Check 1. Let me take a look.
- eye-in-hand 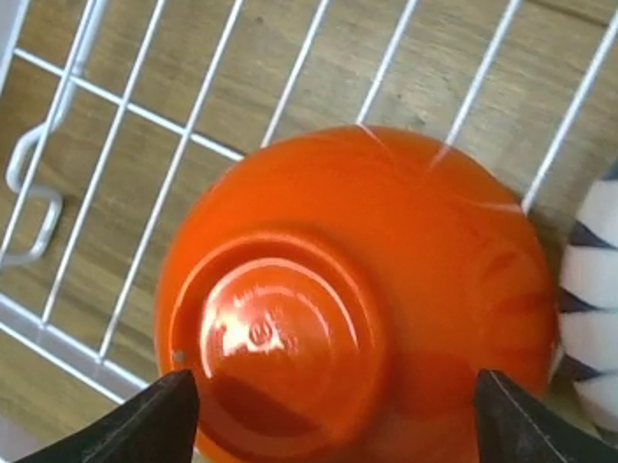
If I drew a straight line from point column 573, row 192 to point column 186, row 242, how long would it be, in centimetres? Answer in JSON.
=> {"estimate_cm": 12.6}
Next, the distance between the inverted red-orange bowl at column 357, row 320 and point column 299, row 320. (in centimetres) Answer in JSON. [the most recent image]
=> {"estimate_cm": 1.3}
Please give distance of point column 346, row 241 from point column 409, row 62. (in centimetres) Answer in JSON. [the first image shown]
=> {"estimate_cm": 11.6}
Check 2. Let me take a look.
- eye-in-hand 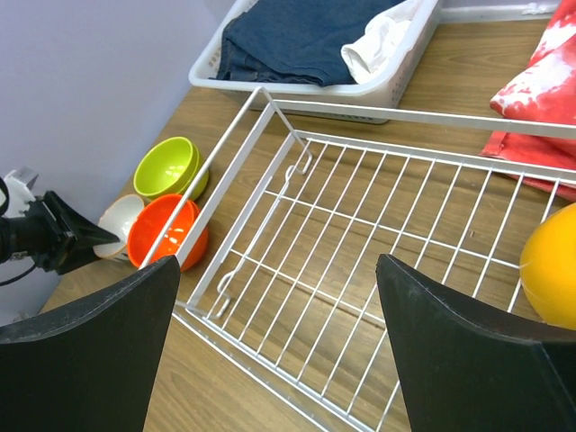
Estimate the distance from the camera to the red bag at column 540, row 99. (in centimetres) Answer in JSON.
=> {"estimate_cm": 31.7}
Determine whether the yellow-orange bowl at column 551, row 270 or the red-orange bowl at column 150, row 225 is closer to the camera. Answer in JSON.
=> {"estimate": "yellow-orange bowl"}
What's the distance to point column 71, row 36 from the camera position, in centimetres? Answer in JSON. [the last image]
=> {"estimate_cm": 61.2}
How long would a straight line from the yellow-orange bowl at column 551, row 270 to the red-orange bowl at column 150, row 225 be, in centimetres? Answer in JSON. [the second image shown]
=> {"estimate_cm": 46.6}
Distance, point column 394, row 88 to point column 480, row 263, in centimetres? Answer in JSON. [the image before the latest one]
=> {"estimate_cm": 10.6}
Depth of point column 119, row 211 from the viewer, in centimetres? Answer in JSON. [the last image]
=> {"estimate_cm": 59.0}
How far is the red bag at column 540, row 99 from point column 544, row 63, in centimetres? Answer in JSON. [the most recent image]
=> {"estimate_cm": 4.3}
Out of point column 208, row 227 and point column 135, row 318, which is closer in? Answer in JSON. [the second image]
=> {"estimate": "point column 135, row 318"}
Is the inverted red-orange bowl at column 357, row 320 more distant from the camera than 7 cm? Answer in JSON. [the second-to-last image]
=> {"estimate": true}
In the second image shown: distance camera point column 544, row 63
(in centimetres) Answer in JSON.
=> {"estimate_cm": 33.0}
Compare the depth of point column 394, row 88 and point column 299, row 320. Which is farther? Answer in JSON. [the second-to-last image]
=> {"estimate": "point column 394, row 88"}
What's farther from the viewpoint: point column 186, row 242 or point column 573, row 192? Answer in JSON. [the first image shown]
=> {"estimate": "point column 573, row 192"}
